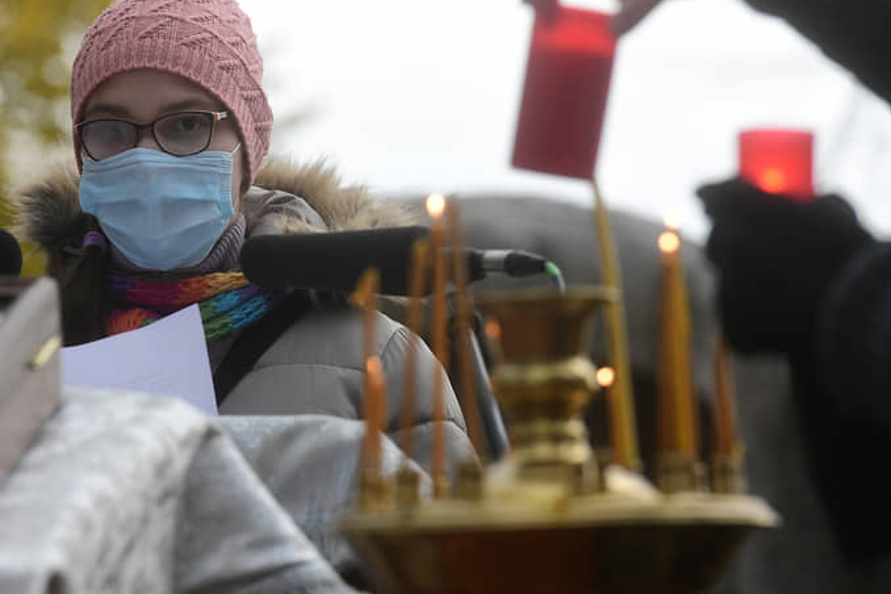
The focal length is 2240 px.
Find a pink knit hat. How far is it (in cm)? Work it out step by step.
Pixel: (180, 50)
Edges: (93, 24), (264, 95)
Size in the image = sqrt((264 - 93)^2 + (95 - 24)^2) = 185 px
Actual size ≈ 20.7 cm
Depth = focal length * actual size / size in the image = 2240 * 20.7 / 185 = 250.6 cm
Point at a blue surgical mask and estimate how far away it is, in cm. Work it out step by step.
Pixel: (159, 204)
Edges: (78, 195), (233, 212)
Size in the image = sqrt((233 - 78)^2 + (212 - 195)^2) = 156 px
Actual size ≈ 16.8 cm
Depth = focal length * actual size / size in the image = 2240 * 16.8 / 156 = 241.2 cm
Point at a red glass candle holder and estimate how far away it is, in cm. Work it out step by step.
Pixel: (564, 92)
Edges: (552, 174), (577, 8)
Size in the image = sqrt((577 - 552)^2 + (174 - 8)^2) = 168 px
Actual size ≈ 10.5 cm
Depth = focal length * actual size / size in the image = 2240 * 10.5 / 168 = 140.0 cm
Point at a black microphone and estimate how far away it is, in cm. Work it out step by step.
Pixel: (362, 255)
Edges: (241, 258), (556, 268)
Size in the image = sqrt((556 - 241)^2 + (268 - 258)^2) = 315 px
Actual size ≈ 25.5 cm
Depth = focal length * actual size / size in the image = 2240 * 25.5 / 315 = 181.3 cm
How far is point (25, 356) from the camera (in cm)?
143.2
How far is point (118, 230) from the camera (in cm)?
243.0
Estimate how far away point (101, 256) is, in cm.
242.8
